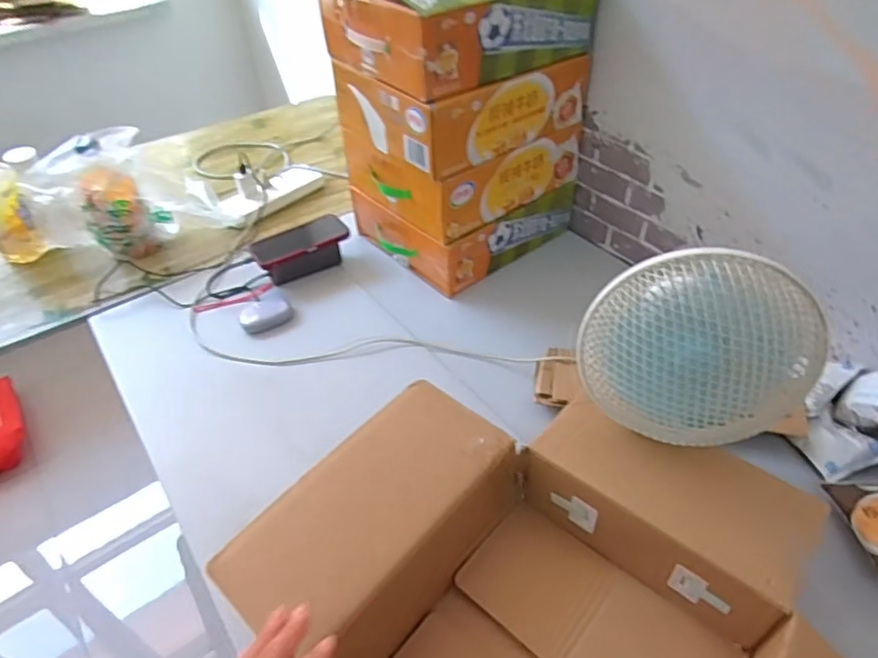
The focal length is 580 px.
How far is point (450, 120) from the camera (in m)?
0.885
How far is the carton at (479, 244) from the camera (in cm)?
108.4
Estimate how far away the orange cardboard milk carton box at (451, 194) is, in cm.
100.8
